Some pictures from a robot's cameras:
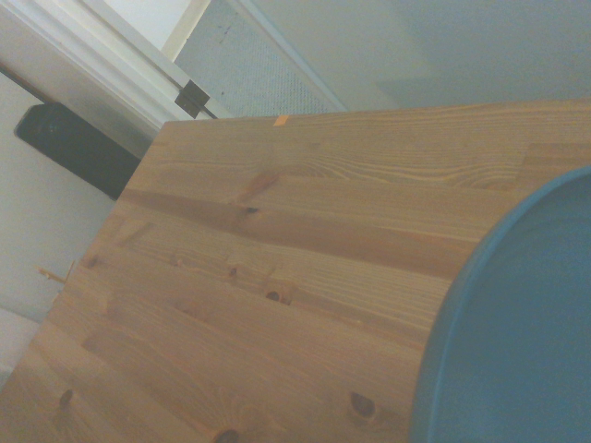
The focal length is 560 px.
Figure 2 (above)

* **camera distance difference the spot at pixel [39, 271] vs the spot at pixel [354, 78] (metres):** 1.15
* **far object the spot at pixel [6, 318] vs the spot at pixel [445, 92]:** spot at pixel [6, 318]
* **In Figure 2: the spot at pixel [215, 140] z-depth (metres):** 0.80
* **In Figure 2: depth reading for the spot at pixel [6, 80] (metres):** 2.17
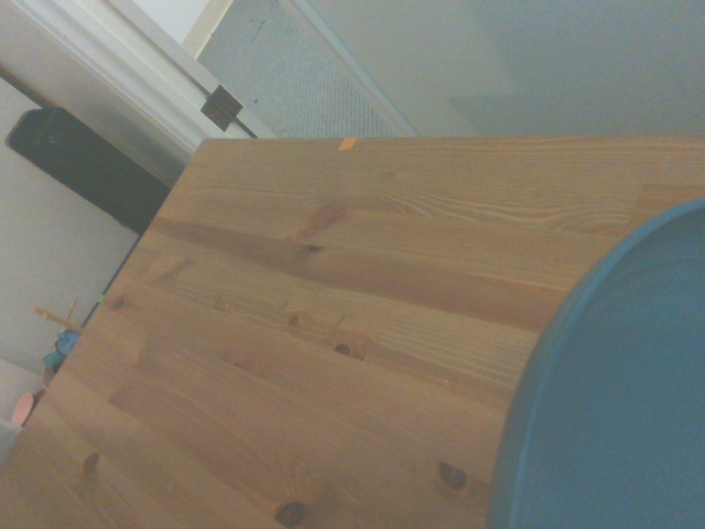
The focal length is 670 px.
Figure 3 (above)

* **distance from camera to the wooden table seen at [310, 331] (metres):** 0.60
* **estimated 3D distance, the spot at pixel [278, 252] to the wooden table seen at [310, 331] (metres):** 0.13
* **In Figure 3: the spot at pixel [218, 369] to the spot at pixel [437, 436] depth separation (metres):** 0.20
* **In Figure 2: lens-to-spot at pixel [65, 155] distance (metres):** 2.15
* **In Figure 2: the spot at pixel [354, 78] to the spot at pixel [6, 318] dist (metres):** 1.81
